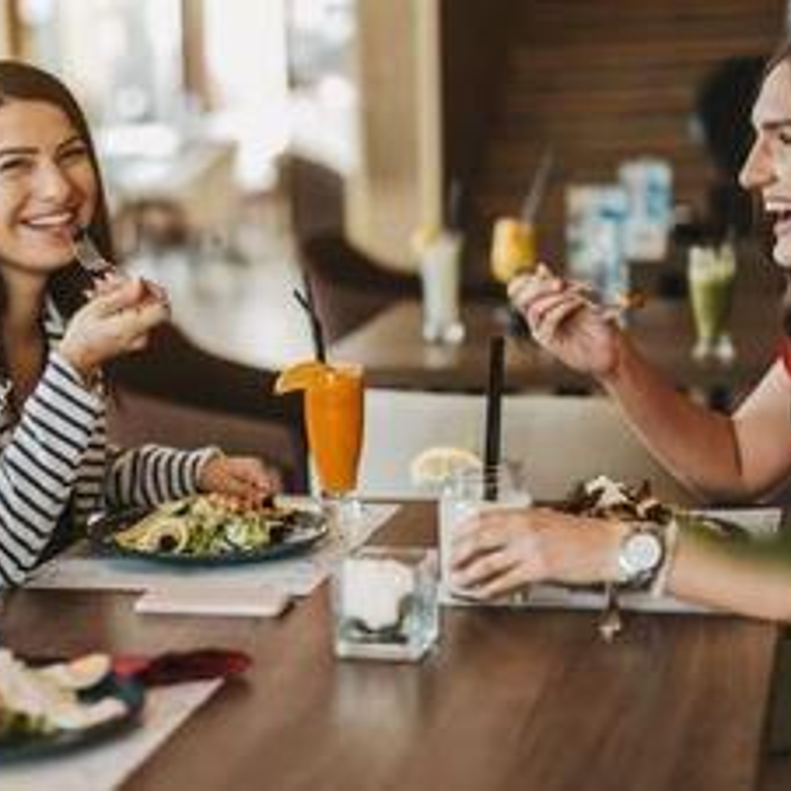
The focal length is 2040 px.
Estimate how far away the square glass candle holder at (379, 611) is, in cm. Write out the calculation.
Endpoints: (386, 548), (386, 660)
Physical size ≈ 10.5 cm
Size in pixels = 660 − 548 = 112 px
Distance from the camera = focal length × physical size ÷ size in pixels = 2040 × 10.5 ÷ 112 = 191.2 cm
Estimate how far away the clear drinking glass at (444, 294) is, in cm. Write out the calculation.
Endpoints: (439, 228), (444, 345)
Physical size ≈ 25.8 cm
Size in pixels = √((444 − 439)² + (345 − 228)²) = 117 px
Distance from the camera = focal length × physical size ÷ size in pixels = 2040 × 25.8 ÷ 117 = 449.8 cm
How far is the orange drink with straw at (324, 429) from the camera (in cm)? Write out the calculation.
Endpoints: (319, 361), (319, 494)
Physical size ≈ 15.8 cm
Size in pixels = 494 − 361 = 133 px
Distance from the camera = focal length × physical size ÷ size in pixels = 2040 × 15.8 ÷ 133 = 242.3 cm
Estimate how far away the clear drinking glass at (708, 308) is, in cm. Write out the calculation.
Endpoints: (712, 244), (710, 359)
Physical size ≈ 23.1 cm
Size in pixels = √((712 − 710)² + (359 − 244)²) = 115 px
Distance from the camera = focal length × physical size ÷ size in pixels = 2040 × 23.1 ÷ 115 = 409.8 cm
